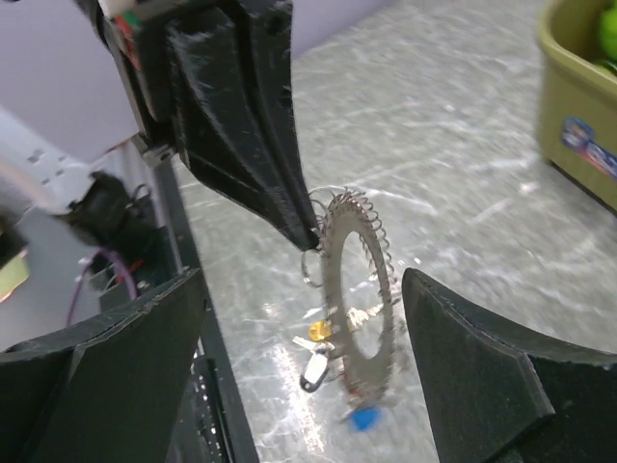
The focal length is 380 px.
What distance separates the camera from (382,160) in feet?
1.804

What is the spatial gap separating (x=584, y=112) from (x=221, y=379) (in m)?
0.473

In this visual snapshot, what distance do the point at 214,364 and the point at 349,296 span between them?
185 mm

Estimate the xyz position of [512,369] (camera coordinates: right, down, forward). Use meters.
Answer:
(0.034, 0.024, 0.064)

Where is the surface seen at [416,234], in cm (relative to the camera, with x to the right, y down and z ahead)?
(12.5, 0.7, 47.0)

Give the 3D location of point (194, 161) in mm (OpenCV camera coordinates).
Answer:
(-64, -36, 201)

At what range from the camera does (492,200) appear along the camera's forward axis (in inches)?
18.25

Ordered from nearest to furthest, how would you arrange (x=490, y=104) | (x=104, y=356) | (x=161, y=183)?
(x=104, y=356), (x=490, y=104), (x=161, y=183)

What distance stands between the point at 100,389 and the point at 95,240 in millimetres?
502

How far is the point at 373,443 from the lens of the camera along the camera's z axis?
1.195ft

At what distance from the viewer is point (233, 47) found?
0.141 m

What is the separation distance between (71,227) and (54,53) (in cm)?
34.1

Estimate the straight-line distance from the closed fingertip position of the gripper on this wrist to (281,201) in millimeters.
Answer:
52

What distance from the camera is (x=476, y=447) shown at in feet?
0.263

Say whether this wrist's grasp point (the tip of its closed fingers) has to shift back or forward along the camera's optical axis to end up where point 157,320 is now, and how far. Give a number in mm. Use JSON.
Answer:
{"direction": "back", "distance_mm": 46}

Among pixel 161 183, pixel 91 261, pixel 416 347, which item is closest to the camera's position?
pixel 416 347

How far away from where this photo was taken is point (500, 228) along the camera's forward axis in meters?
0.442

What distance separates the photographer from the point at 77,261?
627mm

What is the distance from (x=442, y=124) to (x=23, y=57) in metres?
0.673

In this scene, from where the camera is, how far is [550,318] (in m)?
0.376

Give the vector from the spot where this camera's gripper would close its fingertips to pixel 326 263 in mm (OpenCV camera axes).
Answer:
(11, 1, 62)

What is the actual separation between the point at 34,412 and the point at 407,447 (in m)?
0.367

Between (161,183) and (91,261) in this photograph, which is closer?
(91,261)

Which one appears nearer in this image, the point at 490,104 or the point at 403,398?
the point at 403,398

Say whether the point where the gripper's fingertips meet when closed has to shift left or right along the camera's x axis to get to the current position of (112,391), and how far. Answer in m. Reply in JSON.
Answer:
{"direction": "left", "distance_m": 0.039}

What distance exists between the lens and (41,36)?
1.964 feet

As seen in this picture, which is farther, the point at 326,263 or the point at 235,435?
the point at 235,435
